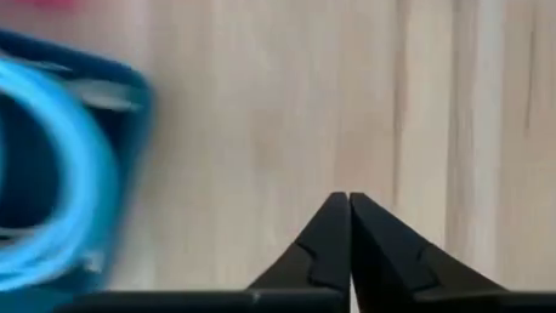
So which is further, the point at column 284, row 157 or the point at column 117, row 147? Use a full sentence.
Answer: Of the point at column 284, row 157 and the point at column 117, row 147, the more distant from the viewpoint is the point at column 284, row 157.
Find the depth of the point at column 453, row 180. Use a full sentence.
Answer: The distance from the camera to the point at column 453, row 180 is 0.325 meters.
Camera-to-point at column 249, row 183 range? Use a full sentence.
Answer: Measured from the camera, the point at column 249, row 183 is 0.312 meters away.
